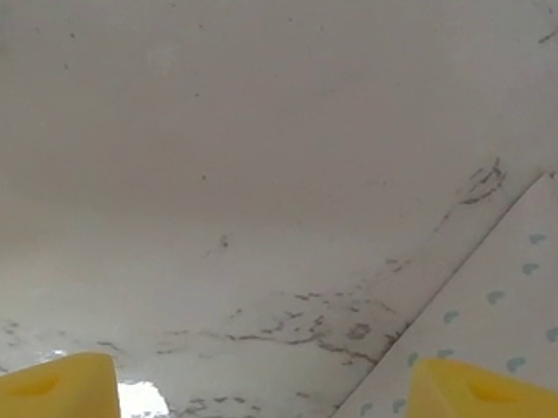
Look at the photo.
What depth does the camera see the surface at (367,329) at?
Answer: 0.147 m
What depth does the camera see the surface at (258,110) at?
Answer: 0.122 m
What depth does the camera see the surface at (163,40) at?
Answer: 0.112 m
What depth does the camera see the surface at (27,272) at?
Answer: 0.112 m
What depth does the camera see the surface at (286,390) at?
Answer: 0.142 m
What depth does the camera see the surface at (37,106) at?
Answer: 0.106 m
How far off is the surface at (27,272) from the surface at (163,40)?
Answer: 0.047 m
